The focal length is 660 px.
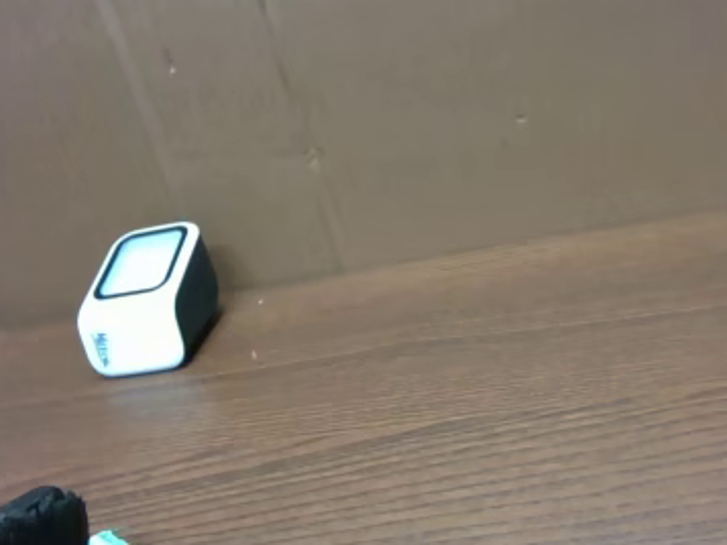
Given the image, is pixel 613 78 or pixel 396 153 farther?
pixel 396 153

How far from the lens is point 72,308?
0.752 meters

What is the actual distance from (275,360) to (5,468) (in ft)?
0.676

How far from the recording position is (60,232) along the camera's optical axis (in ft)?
2.337

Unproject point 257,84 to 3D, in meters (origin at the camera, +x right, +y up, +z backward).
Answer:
(-0.093, 0.169, -0.606)

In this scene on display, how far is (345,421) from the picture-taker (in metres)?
0.437

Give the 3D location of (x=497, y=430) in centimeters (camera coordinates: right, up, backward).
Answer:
(8.1, -9.4, -38.9)

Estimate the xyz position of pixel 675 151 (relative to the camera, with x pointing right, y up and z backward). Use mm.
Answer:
(277, 108, -565)

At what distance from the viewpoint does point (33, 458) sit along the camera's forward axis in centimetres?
50.0

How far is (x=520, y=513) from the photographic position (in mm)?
326

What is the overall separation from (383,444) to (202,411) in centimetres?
15.8

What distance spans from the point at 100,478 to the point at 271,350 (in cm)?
15.9

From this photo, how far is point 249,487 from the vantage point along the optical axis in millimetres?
403

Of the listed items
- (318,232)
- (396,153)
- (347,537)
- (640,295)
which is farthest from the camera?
(318,232)

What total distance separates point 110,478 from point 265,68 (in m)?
0.361

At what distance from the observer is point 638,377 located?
0.396 m

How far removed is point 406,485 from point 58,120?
1.644ft

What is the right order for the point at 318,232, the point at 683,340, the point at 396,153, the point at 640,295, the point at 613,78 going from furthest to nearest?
the point at 318,232, the point at 396,153, the point at 613,78, the point at 640,295, the point at 683,340

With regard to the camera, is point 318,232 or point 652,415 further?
point 318,232

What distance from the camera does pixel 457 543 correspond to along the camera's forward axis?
0.320 meters

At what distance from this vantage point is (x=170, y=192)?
66.8 centimetres

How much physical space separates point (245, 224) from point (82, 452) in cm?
26.5

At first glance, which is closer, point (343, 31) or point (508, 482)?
point (508, 482)
